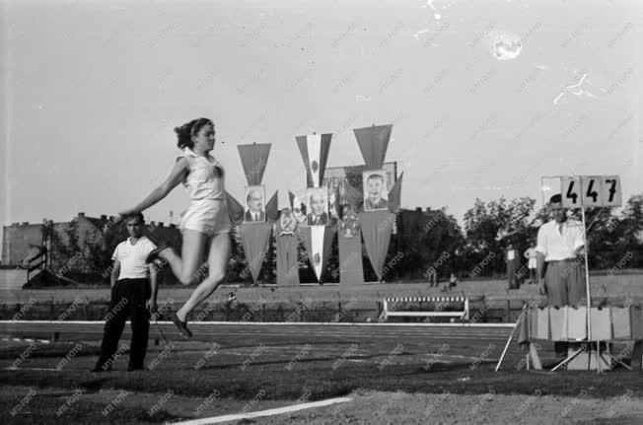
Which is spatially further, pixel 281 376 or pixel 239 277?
pixel 239 277

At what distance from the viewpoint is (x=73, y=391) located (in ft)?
30.8

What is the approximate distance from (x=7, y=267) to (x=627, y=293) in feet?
170

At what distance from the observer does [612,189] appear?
11.9 meters

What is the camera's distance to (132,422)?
7.24 metres

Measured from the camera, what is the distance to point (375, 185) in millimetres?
47031

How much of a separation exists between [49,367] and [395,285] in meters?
34.8

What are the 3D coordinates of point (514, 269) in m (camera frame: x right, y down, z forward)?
(8.88, 2.63, 41.09)

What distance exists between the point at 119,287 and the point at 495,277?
3832 cm

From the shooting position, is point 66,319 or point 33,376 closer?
point 33,376

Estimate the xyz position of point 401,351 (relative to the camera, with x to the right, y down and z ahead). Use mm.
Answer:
(1446, 2501, 16047)

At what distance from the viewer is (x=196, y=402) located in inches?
340

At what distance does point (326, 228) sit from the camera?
48.7 m

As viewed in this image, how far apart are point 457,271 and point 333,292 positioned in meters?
16.6

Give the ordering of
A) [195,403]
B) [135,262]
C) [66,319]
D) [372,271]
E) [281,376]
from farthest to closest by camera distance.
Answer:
1. [372,271]
2. [66,319]
3. [135,262]
4. [281,376]
5. [195,403]

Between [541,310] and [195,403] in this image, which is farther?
[541,310]

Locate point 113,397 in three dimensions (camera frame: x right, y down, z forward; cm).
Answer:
(-209, 186, 897)

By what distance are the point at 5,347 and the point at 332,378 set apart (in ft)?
34.9

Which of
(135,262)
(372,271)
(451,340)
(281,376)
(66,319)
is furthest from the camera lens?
(372,271)

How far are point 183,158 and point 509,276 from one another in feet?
111

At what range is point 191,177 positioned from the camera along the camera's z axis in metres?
8.54

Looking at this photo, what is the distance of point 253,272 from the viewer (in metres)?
51.2

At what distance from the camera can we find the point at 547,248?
12.9m
